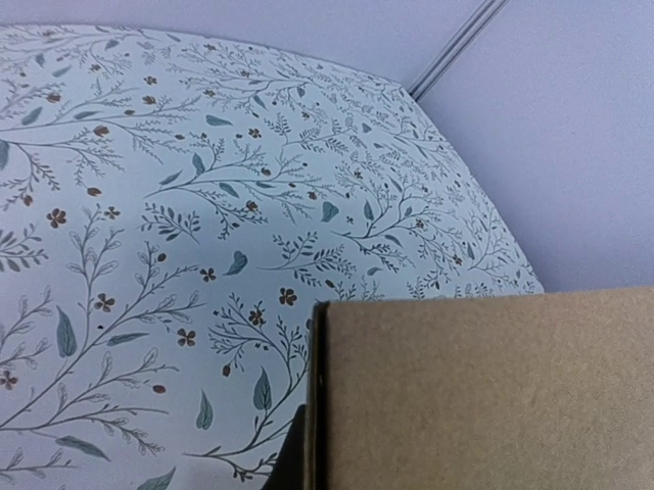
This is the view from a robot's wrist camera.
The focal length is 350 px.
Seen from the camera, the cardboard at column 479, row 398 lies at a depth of 1.9 inches.
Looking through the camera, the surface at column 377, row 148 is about 20.2 inches away.
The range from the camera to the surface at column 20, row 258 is 7.1 inches.
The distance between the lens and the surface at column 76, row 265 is 8.0 inches.
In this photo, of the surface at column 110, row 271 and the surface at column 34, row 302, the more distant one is the surface at column 110, row 271.
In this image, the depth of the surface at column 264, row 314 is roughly 10.5 inches.
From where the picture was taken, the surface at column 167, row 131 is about 12.4 inches away.
